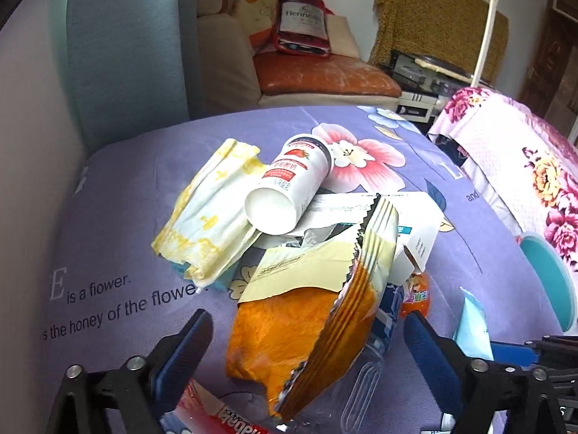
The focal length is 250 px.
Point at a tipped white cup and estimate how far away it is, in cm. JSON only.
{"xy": [291, 185], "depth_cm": 17.5}
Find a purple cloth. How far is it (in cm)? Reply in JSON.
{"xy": [124, 209], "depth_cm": 22.9}
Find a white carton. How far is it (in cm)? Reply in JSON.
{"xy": [410, 225], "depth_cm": 14.3}
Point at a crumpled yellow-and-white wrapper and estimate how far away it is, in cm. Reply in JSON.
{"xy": [210, 209], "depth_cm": 18.9}
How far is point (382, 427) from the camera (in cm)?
13.9
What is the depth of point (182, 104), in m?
0.39
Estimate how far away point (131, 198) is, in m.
0.24
